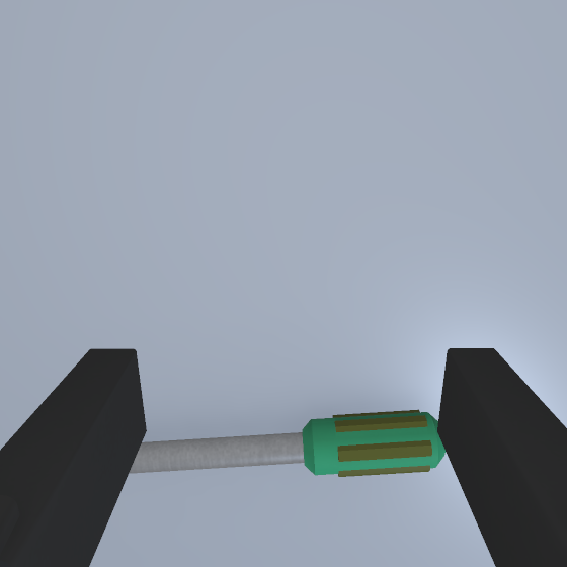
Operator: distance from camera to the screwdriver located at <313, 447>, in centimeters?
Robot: roughly 14.7cm
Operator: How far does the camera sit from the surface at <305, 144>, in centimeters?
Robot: roughly 13.0cm
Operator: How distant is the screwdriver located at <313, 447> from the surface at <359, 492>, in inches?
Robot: roughly 1.6in
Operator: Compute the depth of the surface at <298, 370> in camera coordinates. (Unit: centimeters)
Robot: roughly 15.5cm
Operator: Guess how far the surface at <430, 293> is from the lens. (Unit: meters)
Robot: roughly 0.146m
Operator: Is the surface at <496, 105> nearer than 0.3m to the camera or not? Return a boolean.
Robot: true
